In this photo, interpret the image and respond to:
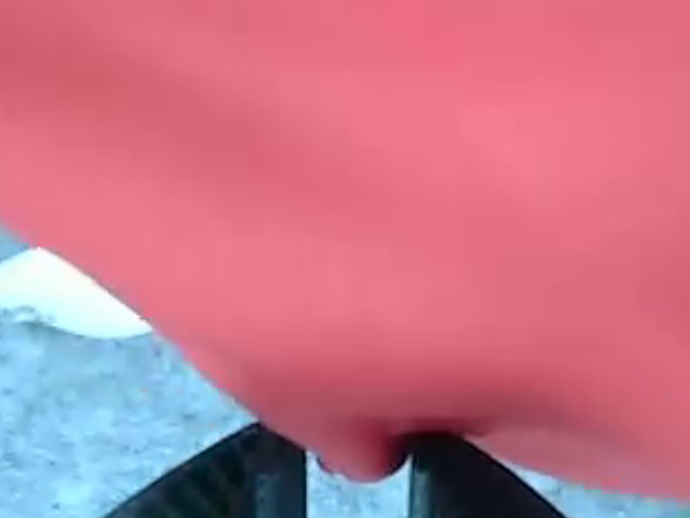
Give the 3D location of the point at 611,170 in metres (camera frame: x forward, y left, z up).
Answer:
(0.105, -0.028, 0.009)

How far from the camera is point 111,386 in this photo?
12.8cm

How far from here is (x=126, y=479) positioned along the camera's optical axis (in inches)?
5.38

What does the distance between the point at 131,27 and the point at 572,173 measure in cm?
4.8

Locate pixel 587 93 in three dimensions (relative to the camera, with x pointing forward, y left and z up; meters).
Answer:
(0.102, -0.025, 0.017)

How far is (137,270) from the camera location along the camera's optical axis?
113mm

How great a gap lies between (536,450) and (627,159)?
0.040m

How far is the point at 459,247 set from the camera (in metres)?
0.111

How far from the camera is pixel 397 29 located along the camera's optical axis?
0.329 feet

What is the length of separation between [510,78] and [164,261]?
0.043m

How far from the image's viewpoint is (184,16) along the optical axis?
0.099 m

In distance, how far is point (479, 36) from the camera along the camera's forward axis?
0.100 meters

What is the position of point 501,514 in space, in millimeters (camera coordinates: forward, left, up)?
(103, -16, -26)

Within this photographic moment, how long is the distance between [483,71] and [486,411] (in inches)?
1.63

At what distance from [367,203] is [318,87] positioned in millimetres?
14

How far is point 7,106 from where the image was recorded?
103mm

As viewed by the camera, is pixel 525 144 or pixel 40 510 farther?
pixel 40 510

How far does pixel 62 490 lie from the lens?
13.9 cm

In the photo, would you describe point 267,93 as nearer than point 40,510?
Yes

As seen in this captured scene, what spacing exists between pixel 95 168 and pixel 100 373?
0.032 metres
